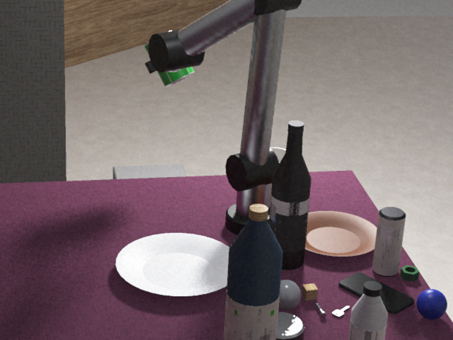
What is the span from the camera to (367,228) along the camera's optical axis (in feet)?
7.818

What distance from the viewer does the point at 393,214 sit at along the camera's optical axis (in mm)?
2186

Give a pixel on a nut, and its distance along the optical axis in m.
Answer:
(409,273), 2.216 m

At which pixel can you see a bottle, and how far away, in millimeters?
[291, 200], 2171 millimeters

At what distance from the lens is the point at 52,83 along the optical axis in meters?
3.929

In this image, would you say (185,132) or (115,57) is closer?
(185,132)

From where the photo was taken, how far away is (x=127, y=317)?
6.736ft

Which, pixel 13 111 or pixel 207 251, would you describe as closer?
pixel 207 251

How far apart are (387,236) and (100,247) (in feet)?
1.896

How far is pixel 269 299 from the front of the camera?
5.978 feet

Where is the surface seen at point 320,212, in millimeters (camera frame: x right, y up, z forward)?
(204, -93, 2428)

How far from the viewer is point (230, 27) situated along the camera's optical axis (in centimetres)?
216.8

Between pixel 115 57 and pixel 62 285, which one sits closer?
pixel 62 285

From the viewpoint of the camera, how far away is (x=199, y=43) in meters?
2.191

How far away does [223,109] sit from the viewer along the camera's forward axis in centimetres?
540.8

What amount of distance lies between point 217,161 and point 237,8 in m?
2.726

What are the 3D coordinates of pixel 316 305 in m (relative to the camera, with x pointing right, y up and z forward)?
(0.168, -0.255, 2.112)

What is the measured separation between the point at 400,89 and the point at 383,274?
143.53 inches

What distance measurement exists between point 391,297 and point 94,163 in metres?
2.789
